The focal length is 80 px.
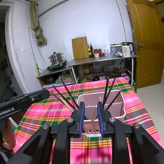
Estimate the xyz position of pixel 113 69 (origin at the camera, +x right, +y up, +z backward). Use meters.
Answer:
(0.619, 0.247, -1.511)

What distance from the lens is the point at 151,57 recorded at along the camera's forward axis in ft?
3.529

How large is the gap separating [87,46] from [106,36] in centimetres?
44.0

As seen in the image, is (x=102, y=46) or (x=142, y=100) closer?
(x=142, y=100)

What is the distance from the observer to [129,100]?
0.372 meters

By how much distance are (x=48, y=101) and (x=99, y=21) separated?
1626mm

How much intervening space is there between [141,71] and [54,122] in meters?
1.597

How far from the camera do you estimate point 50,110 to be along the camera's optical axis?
459 mm

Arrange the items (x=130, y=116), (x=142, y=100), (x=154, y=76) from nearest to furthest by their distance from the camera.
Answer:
(x=130, y=116)
(x=142, y=100)
(x=154, y=76)

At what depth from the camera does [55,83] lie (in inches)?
59.62

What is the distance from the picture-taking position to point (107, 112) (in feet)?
0.309

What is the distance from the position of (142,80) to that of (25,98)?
178.1cm

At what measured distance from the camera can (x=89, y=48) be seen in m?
1.513

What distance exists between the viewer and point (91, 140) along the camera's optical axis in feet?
0.819

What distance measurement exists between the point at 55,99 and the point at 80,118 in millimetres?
520

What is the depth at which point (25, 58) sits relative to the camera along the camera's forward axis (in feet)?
3.715

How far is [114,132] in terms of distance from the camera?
0.060 meters

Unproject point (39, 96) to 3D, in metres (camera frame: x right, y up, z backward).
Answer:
(-0.079, -0.026, -0.134)

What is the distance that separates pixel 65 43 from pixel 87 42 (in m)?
0.472

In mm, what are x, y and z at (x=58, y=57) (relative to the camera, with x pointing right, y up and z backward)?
(-431, 447, -1411)

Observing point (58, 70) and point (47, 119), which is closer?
point (47, 119)

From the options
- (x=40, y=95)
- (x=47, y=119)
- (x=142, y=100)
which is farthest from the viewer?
(x=142, y=100)

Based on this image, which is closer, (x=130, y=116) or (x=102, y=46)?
(x=130, y=116)
